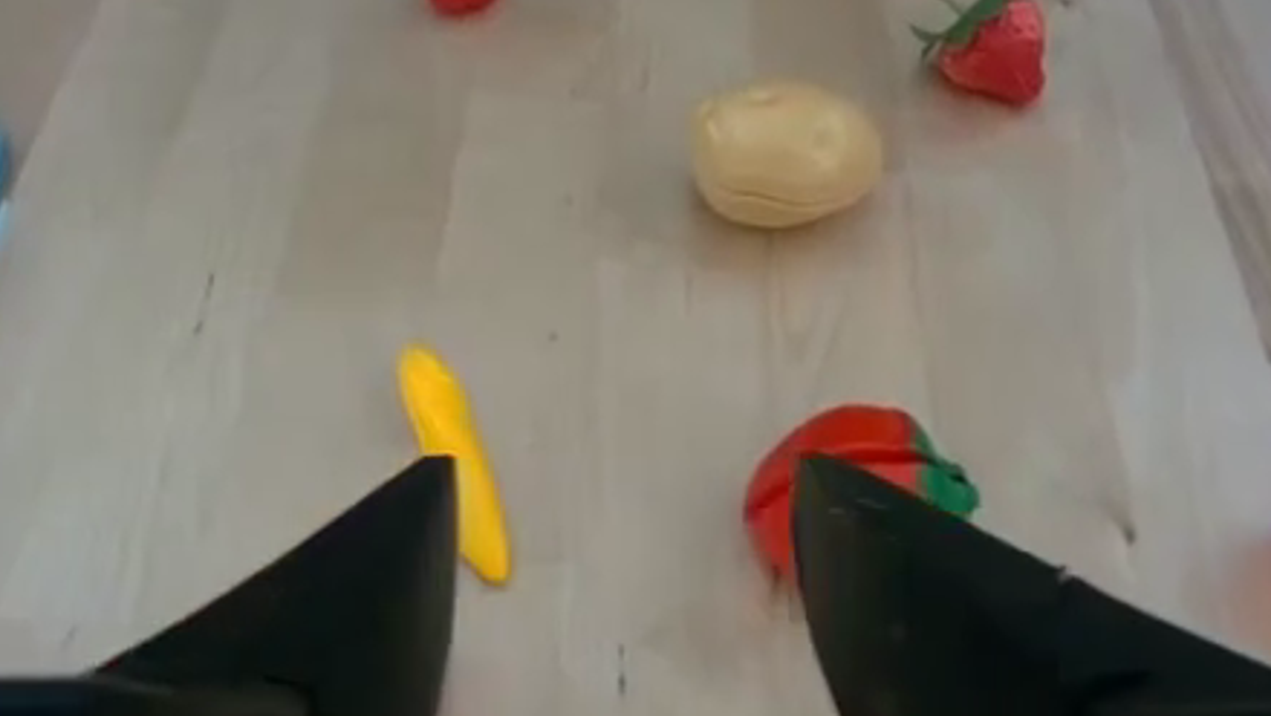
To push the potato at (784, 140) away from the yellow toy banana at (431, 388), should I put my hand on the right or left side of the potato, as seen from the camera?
Left
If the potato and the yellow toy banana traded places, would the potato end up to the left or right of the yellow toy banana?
Left
